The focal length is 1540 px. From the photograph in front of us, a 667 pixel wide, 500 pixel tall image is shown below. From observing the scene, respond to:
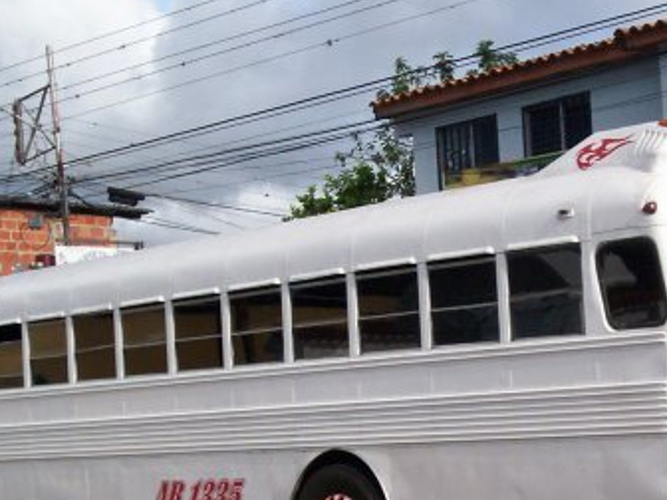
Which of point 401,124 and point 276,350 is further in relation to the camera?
point 401,124

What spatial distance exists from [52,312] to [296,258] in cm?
313

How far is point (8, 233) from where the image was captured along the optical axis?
37.7 metres

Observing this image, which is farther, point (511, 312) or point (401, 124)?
point (401, 124)

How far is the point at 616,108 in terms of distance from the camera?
807 inches

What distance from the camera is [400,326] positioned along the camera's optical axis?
410 inches

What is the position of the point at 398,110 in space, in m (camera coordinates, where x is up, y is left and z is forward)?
(2.08, -0.96, 22.94)

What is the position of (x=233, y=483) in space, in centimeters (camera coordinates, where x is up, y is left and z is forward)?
(-175, 75, 1148)

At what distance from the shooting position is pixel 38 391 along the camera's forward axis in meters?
13.4

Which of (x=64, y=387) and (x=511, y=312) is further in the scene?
(x=64, y=387)

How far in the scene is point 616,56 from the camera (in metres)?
20.1

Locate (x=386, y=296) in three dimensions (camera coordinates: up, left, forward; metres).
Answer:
(-0.32, -0.36, 10.51)

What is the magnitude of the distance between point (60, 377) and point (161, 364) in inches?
56.4

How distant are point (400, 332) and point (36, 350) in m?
4.40

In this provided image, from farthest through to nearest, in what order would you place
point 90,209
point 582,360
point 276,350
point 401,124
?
point 90,209 → point 401,124 → point 276,350 → point 582,360

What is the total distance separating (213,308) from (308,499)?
1779 mm

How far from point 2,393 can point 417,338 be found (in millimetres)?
5060

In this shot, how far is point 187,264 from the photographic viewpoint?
12083mm

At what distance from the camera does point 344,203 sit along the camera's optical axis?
3404 centimetres

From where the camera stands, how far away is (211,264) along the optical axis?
11.9 metres

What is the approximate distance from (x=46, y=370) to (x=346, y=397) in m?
3.76

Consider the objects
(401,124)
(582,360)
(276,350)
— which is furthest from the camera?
(401,124)

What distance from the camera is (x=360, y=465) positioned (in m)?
10.6
